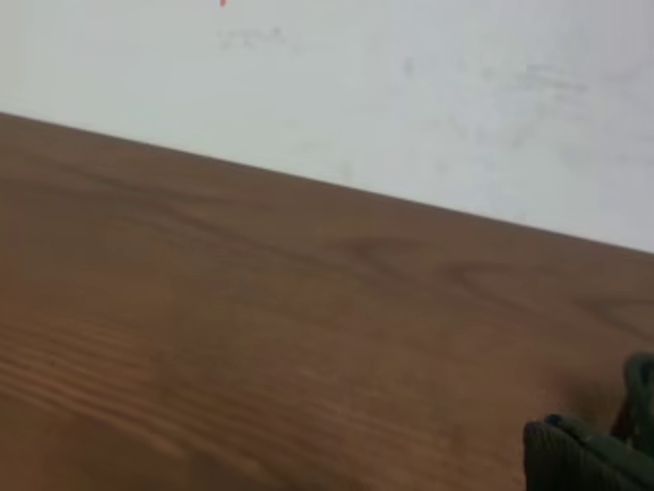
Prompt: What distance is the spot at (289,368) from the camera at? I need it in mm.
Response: The depth is 453 millimetres.

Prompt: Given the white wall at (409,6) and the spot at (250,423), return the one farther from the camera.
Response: The white wall at (409,6) sits farther back.

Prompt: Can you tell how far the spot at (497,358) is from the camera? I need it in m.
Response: Around 0.499 metres.

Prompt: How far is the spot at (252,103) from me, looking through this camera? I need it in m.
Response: Roughly 0.629 metres from the viewpoint.

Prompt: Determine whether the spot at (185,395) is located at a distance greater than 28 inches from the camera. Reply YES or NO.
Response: NO

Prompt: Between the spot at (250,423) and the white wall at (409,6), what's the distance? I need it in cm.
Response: The distance is about 37.0 centimetres.

